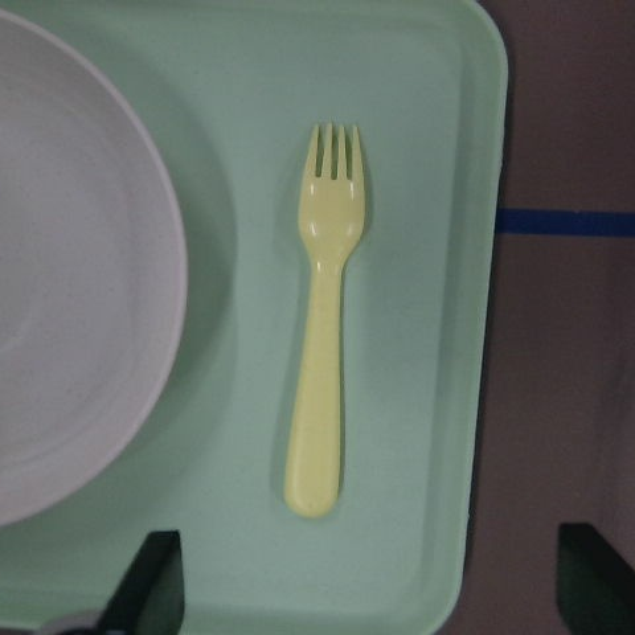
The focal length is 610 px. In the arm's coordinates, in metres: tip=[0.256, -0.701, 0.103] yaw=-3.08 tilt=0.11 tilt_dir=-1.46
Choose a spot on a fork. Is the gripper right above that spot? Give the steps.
Fork: at (331, 224)
Going straight down, the gripper lands at: (353, 461)
Offset right in the picture ≈ -0.007 m
Offset up in the picture ≈ 0.096 m
Picture right, in the arm's axes = (cos(yaw), sin(yaw)) = (cos(-3.08), sin(-3.08)) = (-0.998, -0.062)
Picture up, in the arm's axes = (-sin(yaw), cos(yaw)) = (0.062, -0.998)
Move = offset right × picture right + offset up × picture up = -0.007 × (-0.998, -0.062) + 0.096 × (0.062, -0.998) = (0.013, -0.095) m
Goal = tip + move = (0.256, -0.701) + (0.013, -0.095) = (0.269, -0.796) m
Distance to move = √(0.013² + (-0.095)²) = 0.096 m
Lined up (within 0.02 m)? 0.096 ≥ 0.02, so no
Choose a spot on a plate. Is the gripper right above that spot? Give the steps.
Plate: at (77, 310)
Going straight down, the gripper lands at: (353, 461)
Offset right in the picture ≈ -0.110 m
Offset up in the picture ≈ 0.064 m
Picture right, in the arm's axes = (cos(yaw), sin(yaw)) = (cos(-3.08), sin(-3.08)) = (-0.998, -0.062)
Picture up, in the arm's axes = (-sin(yaw), cos(yaw)) = (0.062, -0.998)
Move = offset right × picture right + offset up × picture up = -0.110 × (-0.998, -0.062) + 0.064 × (0.062, -0.998) = (0.114, -0.057) m
Goal = tip + move = (0.256, -0.701) + (0.114, -0.057) = (0.370, -0.758) m
Distance to move = √(0.114² + (-0.057)²) = 0.127 m
Lined up (within 0.02 m)? 0.127 ≥ 0.02, so no
